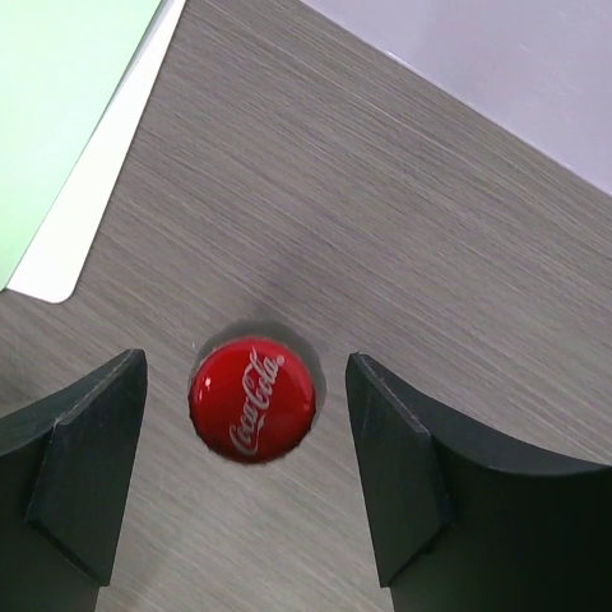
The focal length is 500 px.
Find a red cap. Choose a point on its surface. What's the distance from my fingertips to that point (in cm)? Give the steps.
Where the fingertips would meet: at (245, 365), depth ≈ 14.9 cm
Red cap: at (250, 398), depth ≈ 10.3 cm
Forward = object depth - fingertip depth = 10.3 - 14.9 = -4.6 cm
Right of the fingertips ≈ 0.2 cm
Down from the fingertips ≈ 0.1 cm
Straight-line distance = sqrt(forward^2 + right^2 + down^2) = sqrt((-4.6)^2 + 0.2^2 + 0.1^2) = 4.6 cm
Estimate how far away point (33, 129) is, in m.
0.367
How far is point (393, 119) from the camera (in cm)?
37.1
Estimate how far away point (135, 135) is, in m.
0.369
